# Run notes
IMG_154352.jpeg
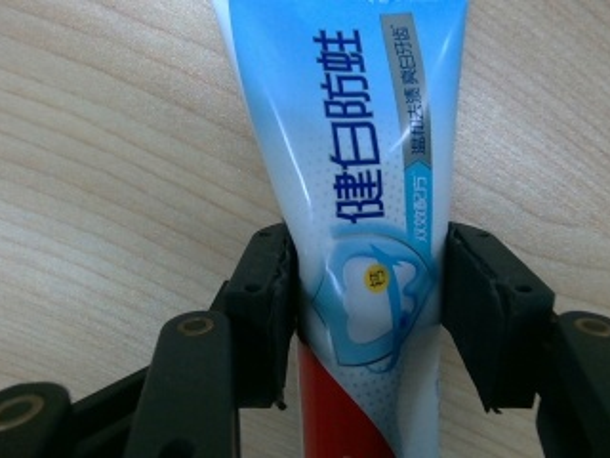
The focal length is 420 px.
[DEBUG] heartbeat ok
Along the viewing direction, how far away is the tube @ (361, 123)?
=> 8 cm
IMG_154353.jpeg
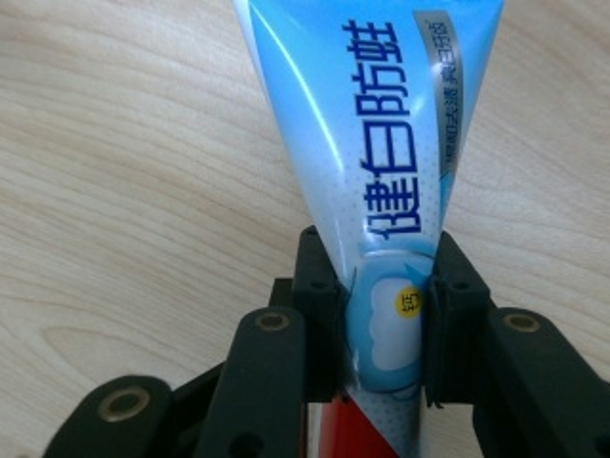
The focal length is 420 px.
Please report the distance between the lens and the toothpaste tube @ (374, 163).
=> 8 cm
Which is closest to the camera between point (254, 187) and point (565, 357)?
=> point (565, 357)
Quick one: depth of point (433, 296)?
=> 8 cm
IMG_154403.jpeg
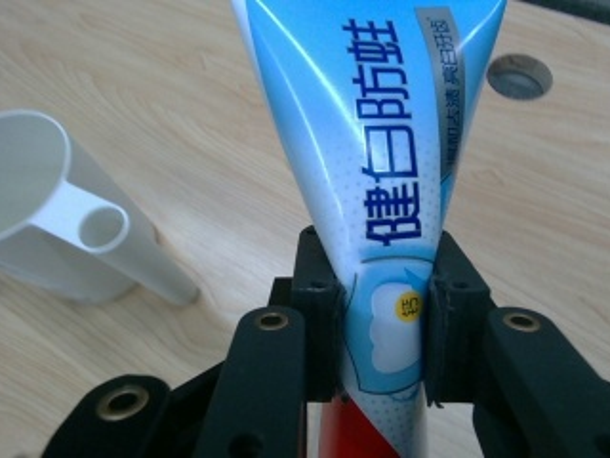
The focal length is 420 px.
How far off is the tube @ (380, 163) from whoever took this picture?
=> 8 cm
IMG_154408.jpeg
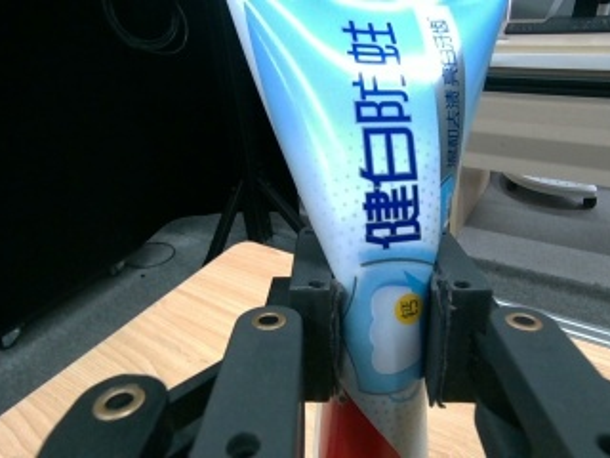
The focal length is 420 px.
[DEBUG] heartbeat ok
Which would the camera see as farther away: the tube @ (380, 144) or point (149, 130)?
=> point (149, 130)
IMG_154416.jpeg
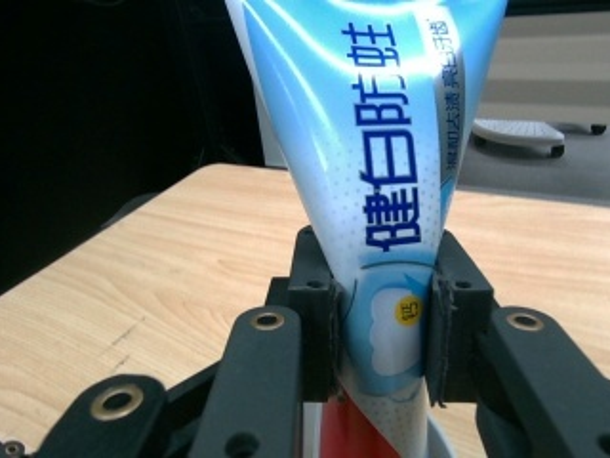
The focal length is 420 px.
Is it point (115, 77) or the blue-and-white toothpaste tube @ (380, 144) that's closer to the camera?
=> the blue-and-white toothpaste tube @ (380, 144)
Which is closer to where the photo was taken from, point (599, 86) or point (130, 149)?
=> point (599, 86)
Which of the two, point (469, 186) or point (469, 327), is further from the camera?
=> point (469, 186)
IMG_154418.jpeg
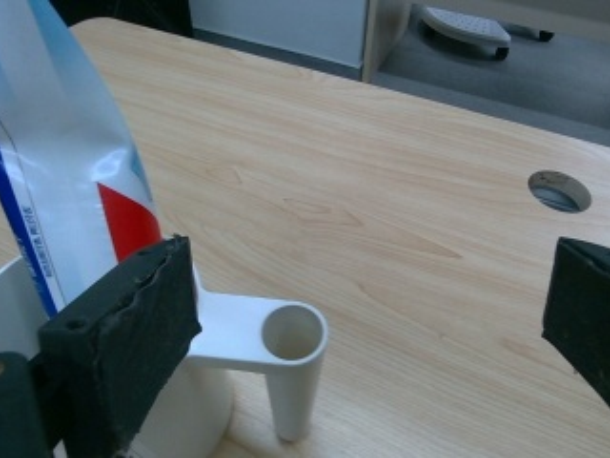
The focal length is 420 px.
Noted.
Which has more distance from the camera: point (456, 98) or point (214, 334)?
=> point (456, 98)
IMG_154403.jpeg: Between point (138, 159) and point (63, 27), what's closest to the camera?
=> point (138, 159)
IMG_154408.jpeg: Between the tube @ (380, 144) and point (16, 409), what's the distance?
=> 50 cm
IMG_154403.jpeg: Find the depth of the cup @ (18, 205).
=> 23 cm
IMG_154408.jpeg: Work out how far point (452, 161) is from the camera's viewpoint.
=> 8 cm
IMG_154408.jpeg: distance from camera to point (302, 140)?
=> 8 cm
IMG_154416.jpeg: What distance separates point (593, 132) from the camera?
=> 190 cm
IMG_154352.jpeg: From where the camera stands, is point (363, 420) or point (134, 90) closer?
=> point (363, 420)
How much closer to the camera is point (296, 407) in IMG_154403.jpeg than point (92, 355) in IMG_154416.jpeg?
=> 25 cm
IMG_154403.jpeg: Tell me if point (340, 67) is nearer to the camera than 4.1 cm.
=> no
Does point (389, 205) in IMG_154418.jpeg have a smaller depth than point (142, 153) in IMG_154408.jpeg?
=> yes
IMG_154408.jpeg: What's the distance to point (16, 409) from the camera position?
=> 43 cm
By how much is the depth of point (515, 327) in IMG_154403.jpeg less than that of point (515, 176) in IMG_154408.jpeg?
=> 181 cm
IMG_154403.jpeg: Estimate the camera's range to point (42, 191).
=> 24 cm
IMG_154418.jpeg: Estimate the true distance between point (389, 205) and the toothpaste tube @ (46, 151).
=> 23 cm
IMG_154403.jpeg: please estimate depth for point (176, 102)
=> 34 cm
